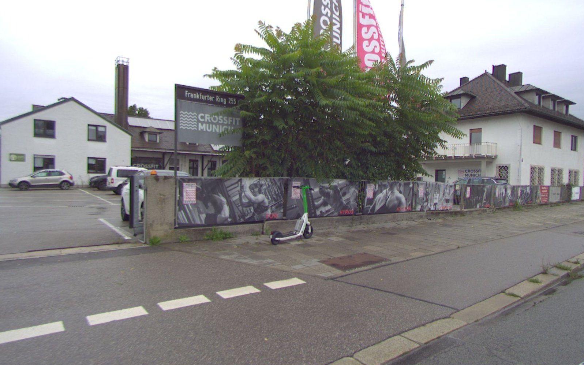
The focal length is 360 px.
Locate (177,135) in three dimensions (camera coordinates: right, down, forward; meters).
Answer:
(-2.28, -0.91, 7.31)

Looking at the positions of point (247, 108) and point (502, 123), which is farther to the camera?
point (502, 123)

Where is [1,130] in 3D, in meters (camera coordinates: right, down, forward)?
(-22.31, -3.80, 28.37)

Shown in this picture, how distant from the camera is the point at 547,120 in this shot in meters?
28.8

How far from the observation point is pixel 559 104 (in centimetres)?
3118

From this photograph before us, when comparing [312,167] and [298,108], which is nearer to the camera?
[298,108]

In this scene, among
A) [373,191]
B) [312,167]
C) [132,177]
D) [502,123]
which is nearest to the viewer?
[132,177]

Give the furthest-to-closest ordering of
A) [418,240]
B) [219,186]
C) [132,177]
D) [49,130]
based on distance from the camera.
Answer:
[49,130], [418,240], [219,186], [132,177]

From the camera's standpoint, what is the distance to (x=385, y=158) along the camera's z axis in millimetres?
10724

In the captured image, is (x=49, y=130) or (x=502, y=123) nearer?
(x=502, y=123)

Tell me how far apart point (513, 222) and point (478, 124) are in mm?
19651

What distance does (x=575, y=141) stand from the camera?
33.0 meters

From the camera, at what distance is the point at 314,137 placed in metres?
9.57

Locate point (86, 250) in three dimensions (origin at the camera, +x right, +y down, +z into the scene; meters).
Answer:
(-3.39, 1.09, 6.04)

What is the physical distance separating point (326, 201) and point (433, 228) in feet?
10.3

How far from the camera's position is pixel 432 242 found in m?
8.01

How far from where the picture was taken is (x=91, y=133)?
119 feet

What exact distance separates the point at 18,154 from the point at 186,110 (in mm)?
29000

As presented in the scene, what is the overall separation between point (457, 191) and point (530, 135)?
18215 mm

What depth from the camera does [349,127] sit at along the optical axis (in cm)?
899

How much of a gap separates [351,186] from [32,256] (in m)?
7.17

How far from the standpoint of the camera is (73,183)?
91.9 feet

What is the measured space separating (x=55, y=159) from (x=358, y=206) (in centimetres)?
2932
